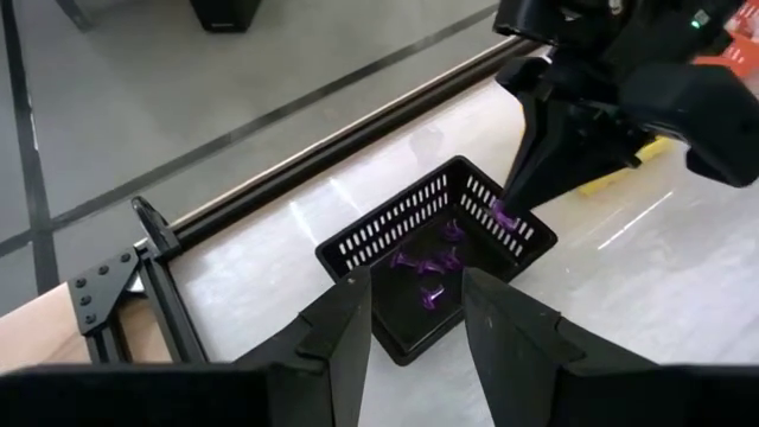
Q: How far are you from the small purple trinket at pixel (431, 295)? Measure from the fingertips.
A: 22.1cm
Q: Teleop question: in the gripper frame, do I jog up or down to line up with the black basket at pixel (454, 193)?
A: Down
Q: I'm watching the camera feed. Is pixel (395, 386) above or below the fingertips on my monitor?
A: Below
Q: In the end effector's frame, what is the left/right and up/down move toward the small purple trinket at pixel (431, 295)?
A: 3.0cm to the right and 11.7cm down
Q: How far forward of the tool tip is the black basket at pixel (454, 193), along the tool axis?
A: 25.0cm
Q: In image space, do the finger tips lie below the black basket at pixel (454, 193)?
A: Yes
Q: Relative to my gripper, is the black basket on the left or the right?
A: Right
